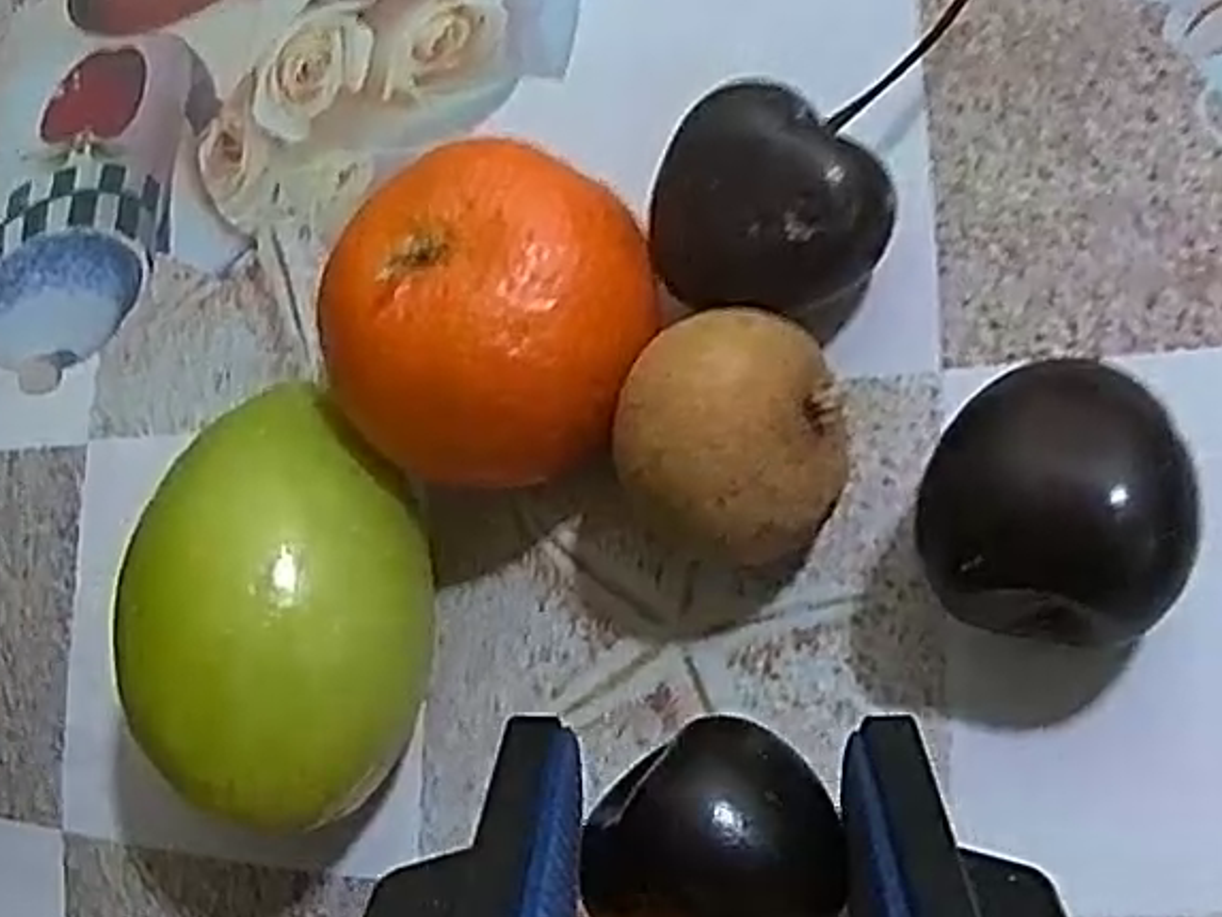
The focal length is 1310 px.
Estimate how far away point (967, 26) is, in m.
0.156
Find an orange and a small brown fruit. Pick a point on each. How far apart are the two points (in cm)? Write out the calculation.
Orange: at (493, 308), depth: about 13.5 cm
Small brown fruit: at (730, 412), depth: about 13.2 cm
Offset in the image plane: about 2.7 cm
Depth offset = 13.5 - 13.2 = 0.3 cm
Straight-line distance = sqrt(offset in the image plane^2 + depth offset^2) = sqrt(2.7^2 + 0.3^2) = 2.7 cm
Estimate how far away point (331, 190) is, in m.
0.186
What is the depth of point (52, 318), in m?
0.204
